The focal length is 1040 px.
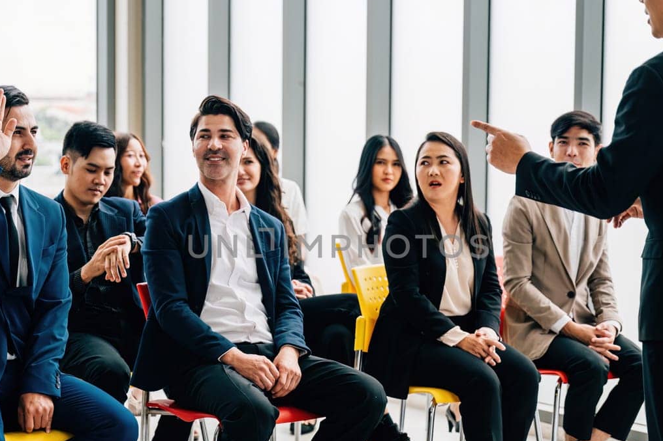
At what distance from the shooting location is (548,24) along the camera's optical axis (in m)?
5.24

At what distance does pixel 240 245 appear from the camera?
3711 millimetres

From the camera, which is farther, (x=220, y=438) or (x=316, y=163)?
(x=316, y=163)

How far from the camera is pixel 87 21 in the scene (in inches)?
325

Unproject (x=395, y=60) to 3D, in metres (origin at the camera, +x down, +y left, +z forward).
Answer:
(-0.96, -0.39, 6.25)

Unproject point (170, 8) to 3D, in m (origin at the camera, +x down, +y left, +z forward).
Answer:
(-1.67, 1.26, 8.17)

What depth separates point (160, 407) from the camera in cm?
347

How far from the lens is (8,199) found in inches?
126

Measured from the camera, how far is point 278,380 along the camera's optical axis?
3431 millimetres

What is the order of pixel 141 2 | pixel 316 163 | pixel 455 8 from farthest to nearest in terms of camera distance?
pixel 141 2 → pixel 316 163 → pixel 455 8

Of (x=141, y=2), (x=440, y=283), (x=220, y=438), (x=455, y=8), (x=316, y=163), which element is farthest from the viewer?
(x=141, y=2)

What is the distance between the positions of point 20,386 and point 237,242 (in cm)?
95

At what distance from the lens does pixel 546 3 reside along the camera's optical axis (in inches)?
207

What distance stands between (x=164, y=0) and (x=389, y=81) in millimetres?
2716

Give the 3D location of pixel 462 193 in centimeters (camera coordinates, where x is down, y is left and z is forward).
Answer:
(-11, -53, 415)

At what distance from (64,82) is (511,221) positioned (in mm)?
4946

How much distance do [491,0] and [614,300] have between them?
6.49 ft

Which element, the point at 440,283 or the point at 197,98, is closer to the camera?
the point at 440,283

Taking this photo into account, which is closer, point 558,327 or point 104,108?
point 558,327

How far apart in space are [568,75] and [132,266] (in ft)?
7.99

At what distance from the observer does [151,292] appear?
3525mm

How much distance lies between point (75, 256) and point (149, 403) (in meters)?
0.73

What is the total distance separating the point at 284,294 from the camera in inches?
149
